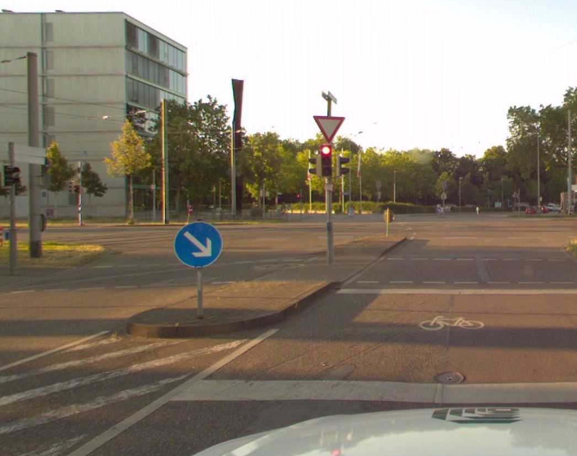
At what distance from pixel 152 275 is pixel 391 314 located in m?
8.73

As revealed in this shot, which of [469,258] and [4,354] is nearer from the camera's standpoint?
[4,354]

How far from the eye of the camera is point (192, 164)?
6697 cm

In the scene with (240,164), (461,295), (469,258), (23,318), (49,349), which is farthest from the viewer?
(240,164)

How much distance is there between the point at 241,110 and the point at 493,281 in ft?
225

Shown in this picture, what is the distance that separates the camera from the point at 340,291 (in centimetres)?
1031

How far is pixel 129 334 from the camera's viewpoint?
25.1 feet

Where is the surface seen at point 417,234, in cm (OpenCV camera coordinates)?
(645, 40, 2662)

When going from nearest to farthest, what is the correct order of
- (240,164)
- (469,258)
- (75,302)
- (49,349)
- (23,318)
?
(49,349) → (23,318) → (75,302) → (469,258) → (240,164)

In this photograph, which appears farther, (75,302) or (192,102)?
(192,102)

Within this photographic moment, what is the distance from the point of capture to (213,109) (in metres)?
84.5

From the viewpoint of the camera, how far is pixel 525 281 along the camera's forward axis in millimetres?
10454

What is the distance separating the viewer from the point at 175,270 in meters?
16.1

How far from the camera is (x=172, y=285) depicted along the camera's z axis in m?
12.8

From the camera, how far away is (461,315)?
748 cm

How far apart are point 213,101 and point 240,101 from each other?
3.96m

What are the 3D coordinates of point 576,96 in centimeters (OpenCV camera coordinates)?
(3266, -1503, 5482)

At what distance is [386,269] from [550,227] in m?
20.2

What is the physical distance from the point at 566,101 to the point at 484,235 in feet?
149

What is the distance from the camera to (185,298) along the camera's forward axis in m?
9.66

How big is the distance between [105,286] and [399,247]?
9660 mm

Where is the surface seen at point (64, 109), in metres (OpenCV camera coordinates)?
(-26.71, -15.27, 81.36)

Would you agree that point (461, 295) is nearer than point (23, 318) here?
Yes
